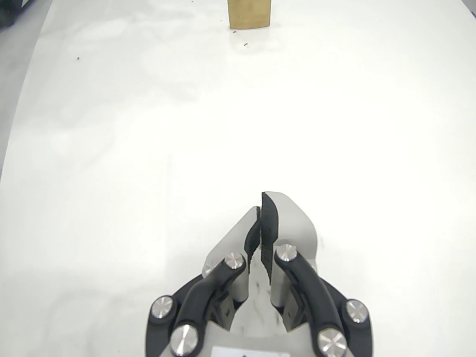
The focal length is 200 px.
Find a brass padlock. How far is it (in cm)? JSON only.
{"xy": [248, 10], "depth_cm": 19.6}
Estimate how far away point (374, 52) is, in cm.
20.4
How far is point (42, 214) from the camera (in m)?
0.162
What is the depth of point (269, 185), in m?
0.164
